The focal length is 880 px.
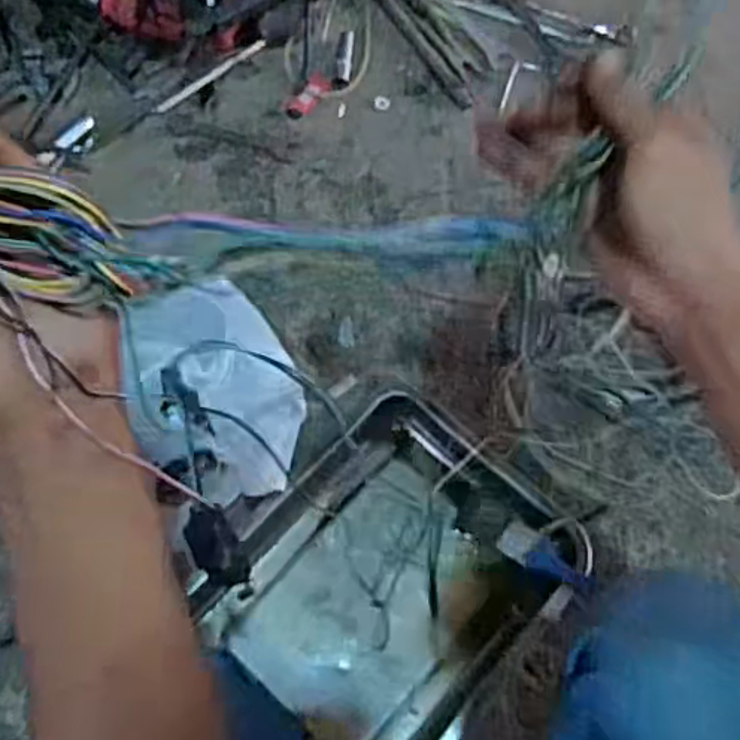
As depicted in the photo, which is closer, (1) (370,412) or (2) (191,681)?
(2) (191,681)

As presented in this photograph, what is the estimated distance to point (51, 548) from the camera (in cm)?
32.4

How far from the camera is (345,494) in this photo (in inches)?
35.18

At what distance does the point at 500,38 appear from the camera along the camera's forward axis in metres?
1.108

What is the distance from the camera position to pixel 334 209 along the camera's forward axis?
39.90 inches

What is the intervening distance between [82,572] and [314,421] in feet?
1.873

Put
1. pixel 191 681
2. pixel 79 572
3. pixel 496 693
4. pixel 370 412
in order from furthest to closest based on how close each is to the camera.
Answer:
pixel 370 412, pixel 496 693, pixel 191 681, pixel 79 572

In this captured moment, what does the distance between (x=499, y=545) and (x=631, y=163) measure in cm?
51.0

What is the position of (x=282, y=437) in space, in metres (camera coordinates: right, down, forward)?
(-0.085, 0.063, 0.854)

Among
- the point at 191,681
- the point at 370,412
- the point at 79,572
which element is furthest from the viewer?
the point at 370,412

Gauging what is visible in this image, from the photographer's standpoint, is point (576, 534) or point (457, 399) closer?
point (576, 534)

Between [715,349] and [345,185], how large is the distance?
0.681 meters

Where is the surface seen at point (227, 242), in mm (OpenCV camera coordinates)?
(-53, -48, 321)

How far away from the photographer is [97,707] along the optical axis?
1.124 ft

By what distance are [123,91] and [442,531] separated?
0.652 metres

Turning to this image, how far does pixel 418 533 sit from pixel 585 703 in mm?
348

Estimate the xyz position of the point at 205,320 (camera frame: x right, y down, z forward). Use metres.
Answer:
(-0.152, -0.047, 0.800)

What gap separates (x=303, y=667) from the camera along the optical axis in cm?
83.8

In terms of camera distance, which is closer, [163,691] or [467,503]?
[163,691]

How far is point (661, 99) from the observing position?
451mm

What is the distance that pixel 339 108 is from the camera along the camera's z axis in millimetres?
1073

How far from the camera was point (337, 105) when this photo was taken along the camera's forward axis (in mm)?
1074

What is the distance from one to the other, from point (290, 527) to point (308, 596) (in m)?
0.066
